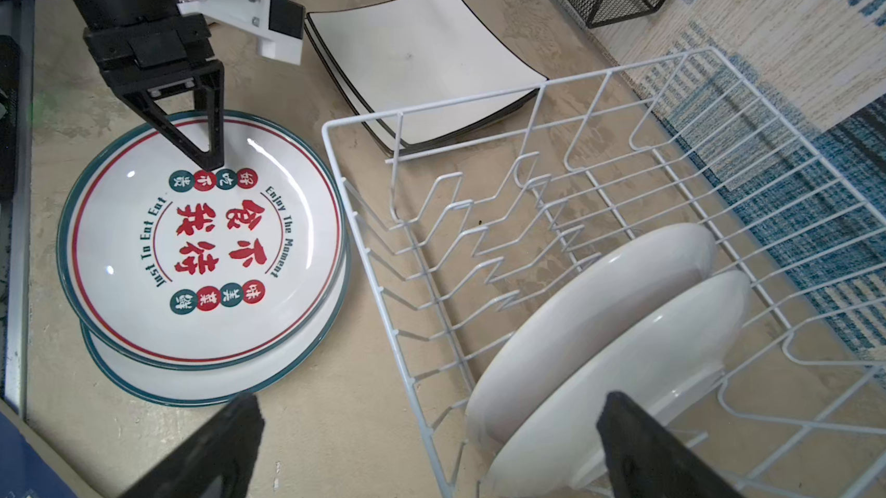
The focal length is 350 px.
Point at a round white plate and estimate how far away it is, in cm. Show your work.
Location: (657, 265)
Endpoints: (467, 420), (702, 227)
Span in the image = √((702 − 467)² + (420 − 227)²) = 304 px
Real span ≈ 16.2 cm
Depth = focal length × real span ÷ span in the image = 350 × 16.2 ÷ 304 = 18.7 cm
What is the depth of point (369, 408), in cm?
28.2
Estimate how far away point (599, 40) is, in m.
0.59
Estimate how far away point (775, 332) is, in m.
0.38
